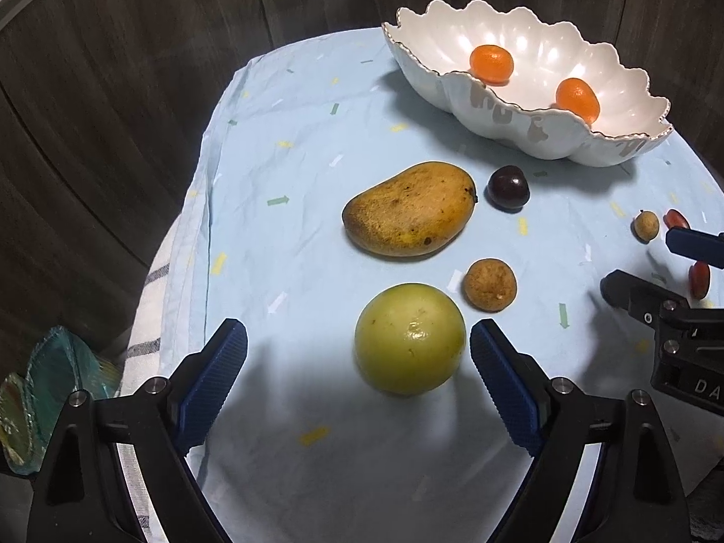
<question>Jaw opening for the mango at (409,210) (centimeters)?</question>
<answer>4.6 cm</answer>
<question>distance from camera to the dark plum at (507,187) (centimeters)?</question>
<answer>17.5 cm</answer>
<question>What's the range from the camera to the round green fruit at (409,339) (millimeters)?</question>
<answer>106 mm</answer>
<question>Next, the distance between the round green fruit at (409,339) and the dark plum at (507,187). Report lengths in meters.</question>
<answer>0.121 m</answer>
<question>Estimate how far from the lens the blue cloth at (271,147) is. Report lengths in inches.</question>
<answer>9.2 in</answer>
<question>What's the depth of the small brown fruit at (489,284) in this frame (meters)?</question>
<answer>0.137 m</answer>
